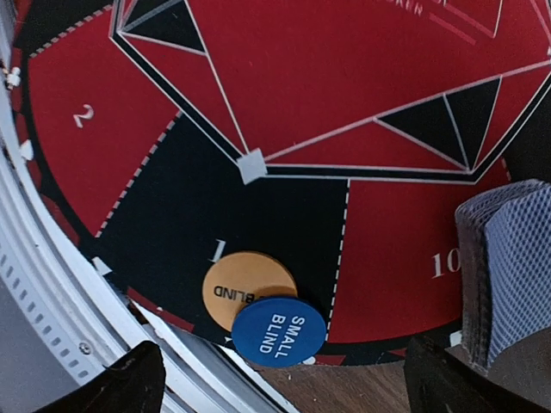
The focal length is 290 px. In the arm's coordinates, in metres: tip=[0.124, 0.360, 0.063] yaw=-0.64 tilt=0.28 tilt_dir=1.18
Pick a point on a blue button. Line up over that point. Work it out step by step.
Blue button: pixel (278, 331)
Going straight down, the gripper lands at: (289, 305)
Gap right in the image ≈ -0.006 m
Gap up in the image ≈ -0.016 m
Image right, in the arm's axes = (cos(yaw), sin(yaw)) = (cos(-0.64), sin(-0.64)) = (0.802, -0.597)
Image up, in the arm's axes = (-sin(yaw), cos(yaw)) = (0.597, 0.802)
Move = gap right * image right + gap up * image up = -0.006 * (0.802, -0.597) + (-0.016) * (0.597, 0.802) = (-0.014, -0.009) m
Goal = tip + move = (0.124, 0.360) + (-0.014, -0.009) = (0.110, 0.351) m
Length of the move = sqrt((-0.014)^2 + (-0.009)^2) = 0.017 m
Lined up before moving (within 0.02 m)? 0.017 < 0.02, so yes
